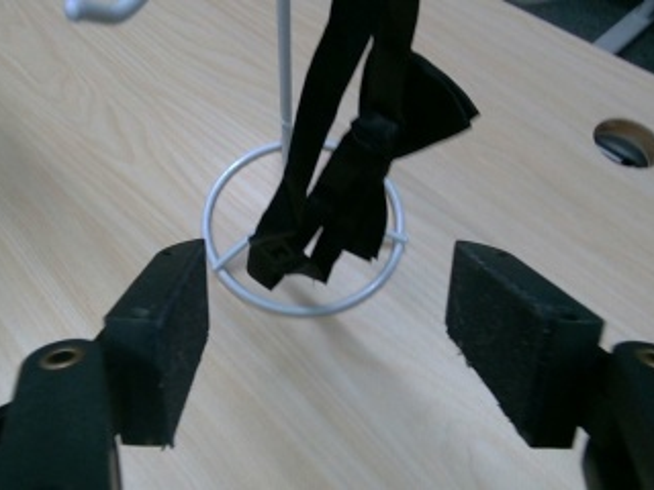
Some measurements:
<question>What distance is the surface at (29, 374) from the camera at? In cm, please. Round it.</question>
<answer>6</answer>
<question>Checking: how far is the surface at (262, 360) from my camera right now? In cm, please. Round it.</question>
<answer>26</answer>
<question>How do the surface at (342, 470) and the surface at (33, 231) compare, which is closer to the camera?</question>
<answer>surface at (342, 470)</answer>
